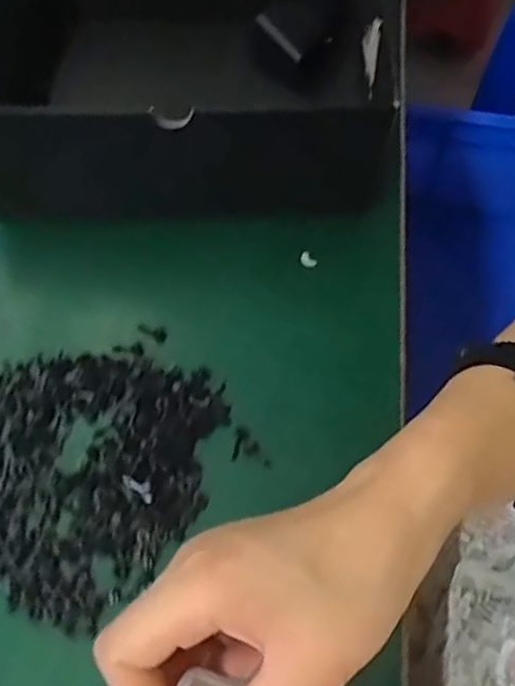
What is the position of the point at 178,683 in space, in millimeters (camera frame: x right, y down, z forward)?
(-27, 115, 223)

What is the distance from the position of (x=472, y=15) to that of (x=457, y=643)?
130.7 centimetres

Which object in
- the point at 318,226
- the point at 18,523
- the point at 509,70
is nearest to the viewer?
the point at 18,523

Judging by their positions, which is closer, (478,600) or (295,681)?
(295,681)

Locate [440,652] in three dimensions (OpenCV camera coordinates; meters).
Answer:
(0.103, 0.175, 0.370)

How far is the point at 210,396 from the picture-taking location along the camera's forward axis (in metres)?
0.354

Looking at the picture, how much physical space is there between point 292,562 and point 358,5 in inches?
15.24

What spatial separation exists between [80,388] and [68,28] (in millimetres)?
280

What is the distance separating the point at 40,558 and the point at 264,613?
0.150 meters

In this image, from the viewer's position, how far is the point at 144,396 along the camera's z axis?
358mm

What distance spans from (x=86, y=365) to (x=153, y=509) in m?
0.091

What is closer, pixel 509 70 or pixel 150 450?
pixel 150 450

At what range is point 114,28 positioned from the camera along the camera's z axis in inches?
18.90

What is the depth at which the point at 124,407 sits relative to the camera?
35.0cm

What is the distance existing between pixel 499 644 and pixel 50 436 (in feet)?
0.826

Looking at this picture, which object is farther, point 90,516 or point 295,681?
point 90,516

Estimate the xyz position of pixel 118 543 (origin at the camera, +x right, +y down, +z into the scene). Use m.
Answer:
(-0.067, 0.097, 0.320)

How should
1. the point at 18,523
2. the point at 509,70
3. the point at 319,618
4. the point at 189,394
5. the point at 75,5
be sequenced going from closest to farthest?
the point at 319,618 < the point at 18,523 < the point at 189,394 < the point at 75,5 < the point at 509,70

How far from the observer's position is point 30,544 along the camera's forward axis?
0.318m

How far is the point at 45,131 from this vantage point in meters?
0.342

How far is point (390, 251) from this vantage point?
0.405 m

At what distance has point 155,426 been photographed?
0.348 m

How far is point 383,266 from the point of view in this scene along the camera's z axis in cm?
41.0
